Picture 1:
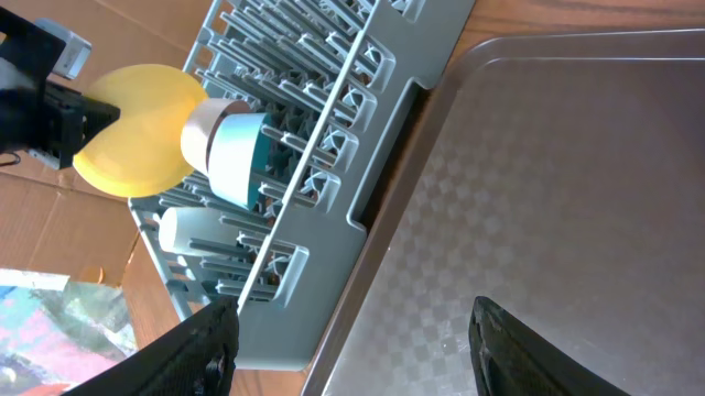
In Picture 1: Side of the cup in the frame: left.
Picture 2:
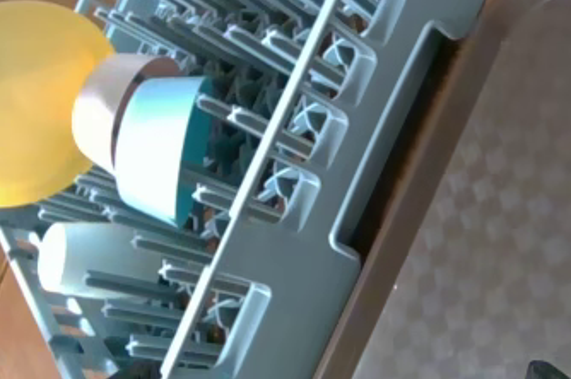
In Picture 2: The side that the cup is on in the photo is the left.
